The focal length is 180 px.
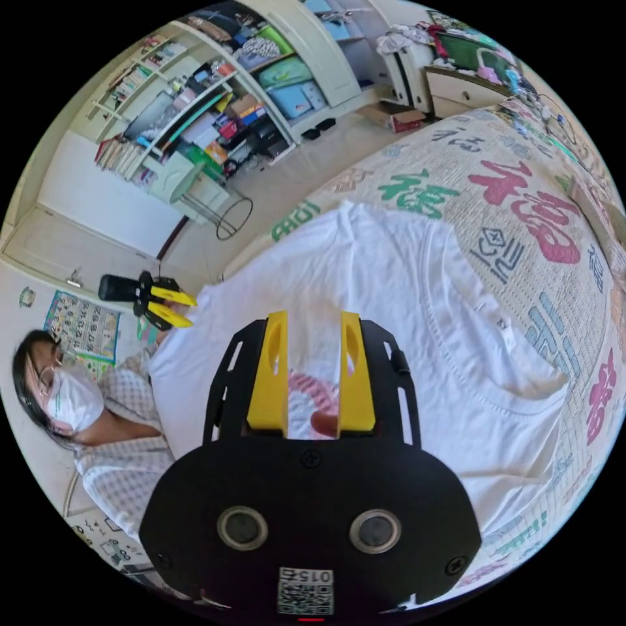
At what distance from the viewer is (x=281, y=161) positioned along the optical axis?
116.6 cm

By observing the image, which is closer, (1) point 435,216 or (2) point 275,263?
(1) point 435,216

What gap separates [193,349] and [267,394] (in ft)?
0.943

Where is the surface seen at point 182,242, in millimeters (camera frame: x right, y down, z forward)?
(-1366, -765, 1568)

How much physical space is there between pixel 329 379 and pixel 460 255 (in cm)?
18.9

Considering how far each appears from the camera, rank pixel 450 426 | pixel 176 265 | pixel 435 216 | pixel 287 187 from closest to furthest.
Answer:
pixel 450 426, pixel 435 216, pixel 287 187, pixel 176 265

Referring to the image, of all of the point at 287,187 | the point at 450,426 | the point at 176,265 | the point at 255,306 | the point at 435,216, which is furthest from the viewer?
the point at 176,265

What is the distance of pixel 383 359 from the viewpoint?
80mm

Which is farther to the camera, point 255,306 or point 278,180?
point 278,180

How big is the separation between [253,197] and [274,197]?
23.1cm

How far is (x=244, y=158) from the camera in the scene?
1.425 metres

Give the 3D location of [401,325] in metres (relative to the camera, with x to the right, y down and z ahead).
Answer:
(0.085, 0.010, 0.160)

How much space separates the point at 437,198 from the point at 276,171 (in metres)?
1.428

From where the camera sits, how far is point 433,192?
17.9cm

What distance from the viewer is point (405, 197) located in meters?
0.195

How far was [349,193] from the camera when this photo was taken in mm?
237

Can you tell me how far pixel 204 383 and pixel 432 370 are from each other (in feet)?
1.012

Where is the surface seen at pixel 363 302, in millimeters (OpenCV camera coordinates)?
(54, -13, 183)

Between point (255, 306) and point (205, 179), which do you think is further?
point (205, 179)

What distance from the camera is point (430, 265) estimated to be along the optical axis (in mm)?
159

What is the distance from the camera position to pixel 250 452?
0.145ft

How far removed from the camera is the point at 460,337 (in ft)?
0.430

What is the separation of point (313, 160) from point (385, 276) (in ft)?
4.331
